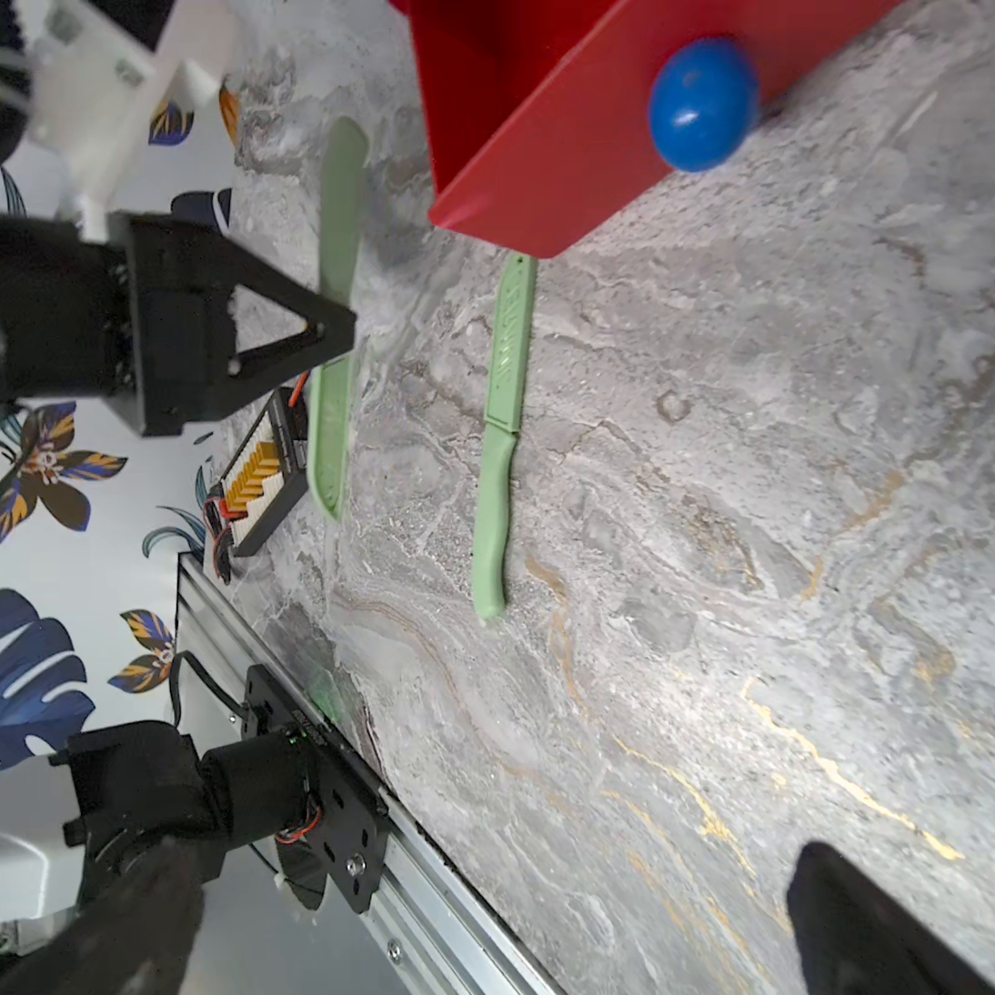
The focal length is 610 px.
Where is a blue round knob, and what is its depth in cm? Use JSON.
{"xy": [703, 107], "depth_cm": 16.7}
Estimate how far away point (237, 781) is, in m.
0.390
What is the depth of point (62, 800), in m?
0.334
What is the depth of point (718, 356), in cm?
21.7
